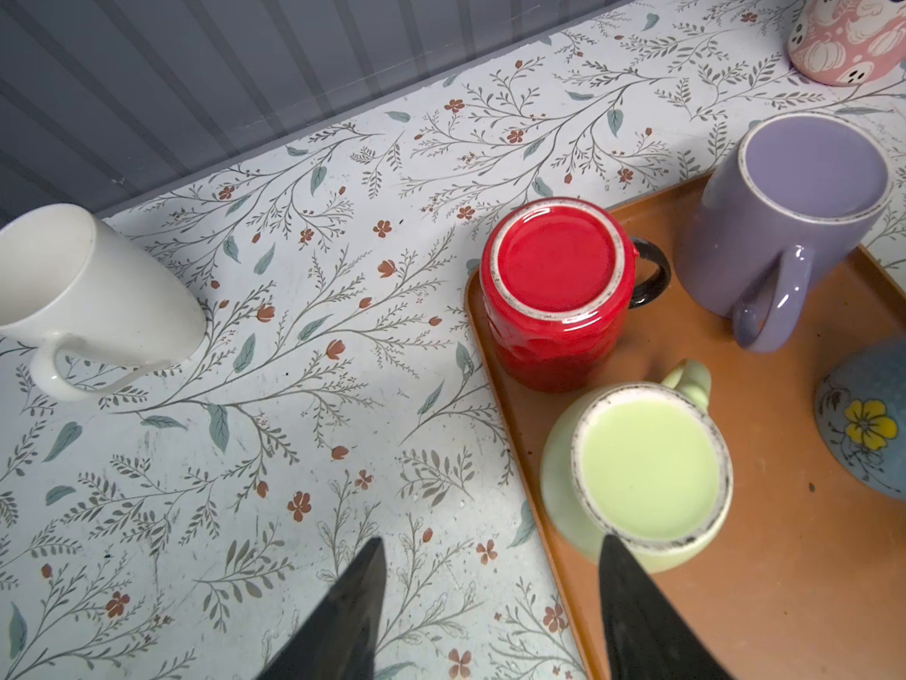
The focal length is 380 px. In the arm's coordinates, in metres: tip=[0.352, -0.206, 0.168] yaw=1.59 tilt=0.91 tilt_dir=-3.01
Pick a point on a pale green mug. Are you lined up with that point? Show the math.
Pale green mug: pixel (635, 473)
Where the gripper would land, going straight down: (522, 543)
Error right in the picture ~ 0.048 m
Error up in the picture ~ 0.024 m
Picture right, in the arm's axes = (cos(yaw), sin(yaw)) = (cos(1.59), sin(1.59)) = (-0.019, 1.000)
Picture up, in the arm's axes = (-sin(yaw), cos(yaw)) = (-1.000, -0.019)
Move = error right * picture right + error up * picture up = 0.048 * (-0.019, 1.000) + 0.024 * (-1.000, -0.019) = (-0.025, 0.048) m
New position = tip + move = (0.352, -0.206) + (-0.025, 0.048) = (0.327, -0.158) m
Distance to move = sqrt((-0.025)**2 + 0.048**2) = 0.054 m
Lined up (within 0.02 m)? 0.054 >= 0.02, so no
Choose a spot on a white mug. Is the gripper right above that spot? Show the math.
White mug: pixel (54, 258)
Where the gripper would land, going straight down: (522, 543)
Error right in the picture ~ -0.306 m
Error up in the picture ~ 0.164 m
Picture right, in the arm's axes = (cos(yaw), sin(yaw)) = (cos(1.59), sin(1.59)) = (-0.019, 1.000)
Picture up, in the arm's axes = (-sin(yaw), cos(yaw)) = (-1.000, -0.019)
Move = error right * picture right + error up * picture up = -0.306 * (-0.019, 1.000) + 0.164 * (-1.000, -0.019) = (-0.158, -0.309) m
New position = tip + move = (0.352, -0.206) + (-0.158, -0.309) = (0.194, -0.515) m
Distance to move = sqrt((-0.158)**2 + (-0.309)**2) = 0.347 m
Lined up (within 0.02 m)? 0.347 >= 0.02, so no
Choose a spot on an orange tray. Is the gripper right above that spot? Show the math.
Orange tray: pixel (839, 582)
Where the gripper would land, going straight down: (522, 543)
Error right in the picture ~ 0.168 m
Error up in the picture ~ -0.017 m
Picture right, in the arm's axes = (cos(yaw), sin(yaw)) = (cos(1.59), sin(1.59)) = (-0.019, 1.000)
Picture up, in the arm's axes = (-sin(yaw), cos(yaw)) = (-1.000, -0.019)
Move = error right * picture right + error up * picture up = 0.168 * (-0.019, 1.000) + (-0.017) * (-1.000, -0.019) = (0.014, 0.168) m
New position = tip + move = (0.352, -0.206) + (0.014, 0.168) = (0.366, -0.038) m
Distance to move = sqrt(0.014**2 + 0.168**2) = 0.169 m
Lined up (within 0.02 m)? 0.169 >= 0.02, so no
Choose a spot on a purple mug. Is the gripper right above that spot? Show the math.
Purple mug: pixel (798, 192)
Where the gripper would land, going straight down: (522, 543)
Error right in the picture ~ 0.153 m
Error up in the picture ~ 0.153 m
Picture right, in the arm's axes = (cos(yaw), sin(yaw)) = (cos(1.59), sin(1.59)) = (-0.019, 1.000)
Picture up, in the arm's axes = (-sin(yaw), cos(yaw)) = (-1.000, -0.019)
Move = error right * picture right + error up * picture up = 0.153 * (-0.019, 1.000) + 0.153 * (-1.000, -0.019) = (-0.156, 0.150) m
New position = tip + move = (0.352, -0.206) + (-0.156, 0.150) = (0.196, -0.056) m
Distance to move = sqrt((-0.156)**2 + 0.150**2) = 0.216 m
Lined up (within 0.02 m)? 0.216 >= 0.02, so no
